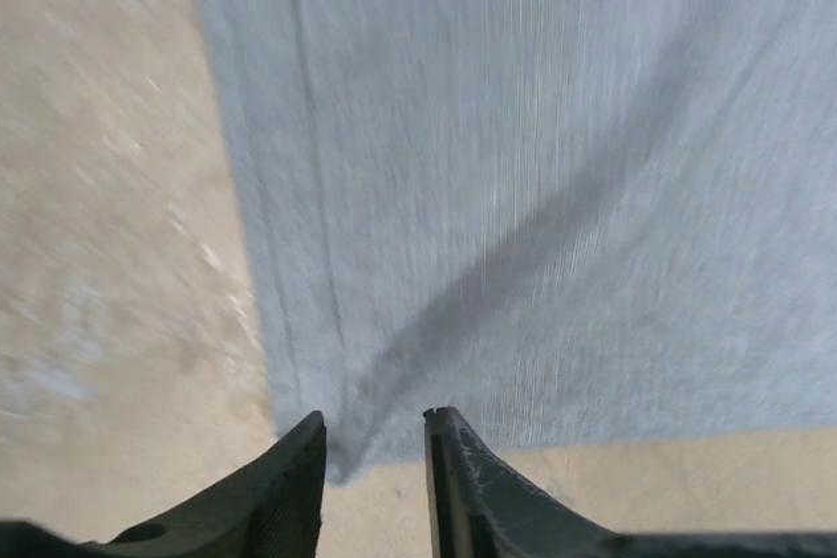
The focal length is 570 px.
From the lens, the grey cloth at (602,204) is about 20.6 cm away.
In this image, the grey cloth sits on the gripper's right.
